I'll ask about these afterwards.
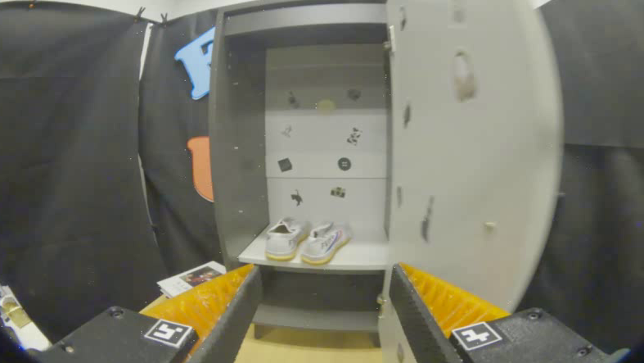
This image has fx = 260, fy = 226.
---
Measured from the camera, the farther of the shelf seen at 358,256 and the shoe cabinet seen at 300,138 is the shoe cabinet.
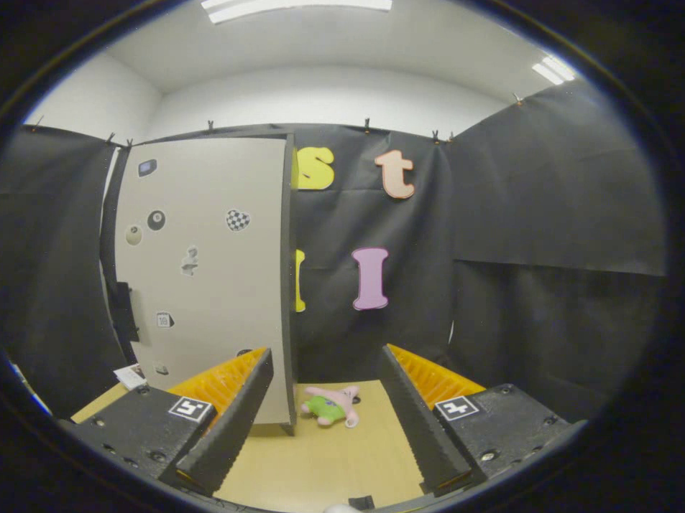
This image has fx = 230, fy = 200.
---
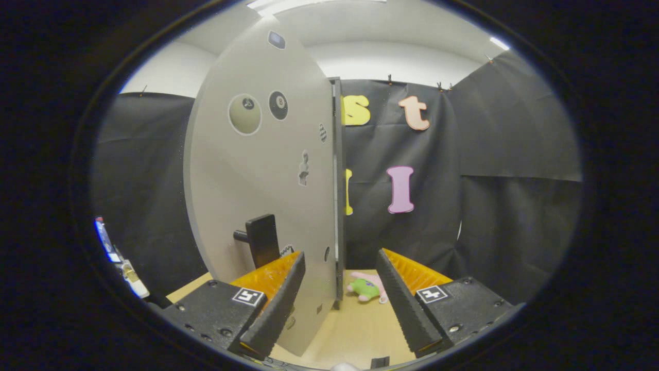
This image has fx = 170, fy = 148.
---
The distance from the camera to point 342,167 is 45.7 cm.
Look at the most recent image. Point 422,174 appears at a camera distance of 91.6 cm.
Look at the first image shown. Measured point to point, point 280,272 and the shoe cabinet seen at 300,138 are 52.5 cm apart.
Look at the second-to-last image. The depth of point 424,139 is 103.8 cm.
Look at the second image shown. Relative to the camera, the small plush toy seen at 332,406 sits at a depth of 64.0 cm.
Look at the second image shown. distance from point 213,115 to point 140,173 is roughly 100.8 cm
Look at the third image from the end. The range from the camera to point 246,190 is 66.2 cm.
